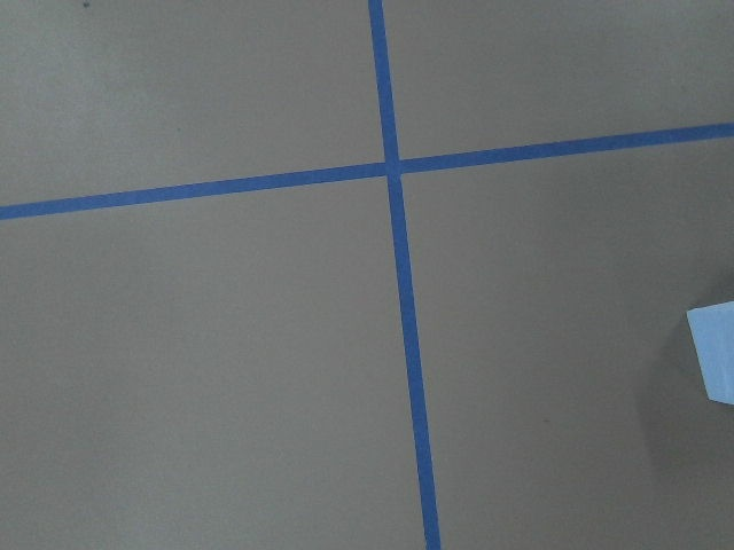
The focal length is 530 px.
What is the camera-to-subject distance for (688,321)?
0.362 m

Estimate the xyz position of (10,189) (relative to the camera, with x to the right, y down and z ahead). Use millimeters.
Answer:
(-269, -66, 401)

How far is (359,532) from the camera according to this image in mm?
365

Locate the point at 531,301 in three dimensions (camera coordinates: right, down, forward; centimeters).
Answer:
(11.4, 1.7, 37.1)

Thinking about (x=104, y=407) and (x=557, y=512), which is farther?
(x=104, y=407)

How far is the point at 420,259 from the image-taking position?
37.8cm

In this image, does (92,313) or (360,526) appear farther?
(92,313)

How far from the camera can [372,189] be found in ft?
1.259

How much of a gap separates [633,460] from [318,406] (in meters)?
0.217

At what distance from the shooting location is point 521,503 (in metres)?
0.360

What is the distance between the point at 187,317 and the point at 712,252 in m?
0.371

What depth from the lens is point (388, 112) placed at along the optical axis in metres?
0.388

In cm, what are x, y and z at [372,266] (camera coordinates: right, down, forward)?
(0.4, -0.8, 37.9)

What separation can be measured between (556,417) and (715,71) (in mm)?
269

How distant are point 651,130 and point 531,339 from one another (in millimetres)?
171

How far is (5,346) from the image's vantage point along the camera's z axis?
0.391m

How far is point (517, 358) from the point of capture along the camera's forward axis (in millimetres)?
368

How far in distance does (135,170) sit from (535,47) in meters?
0.306

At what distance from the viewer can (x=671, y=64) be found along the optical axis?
14.86 inches

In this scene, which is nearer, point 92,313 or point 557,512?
point 557,512

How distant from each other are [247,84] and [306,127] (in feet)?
0.186
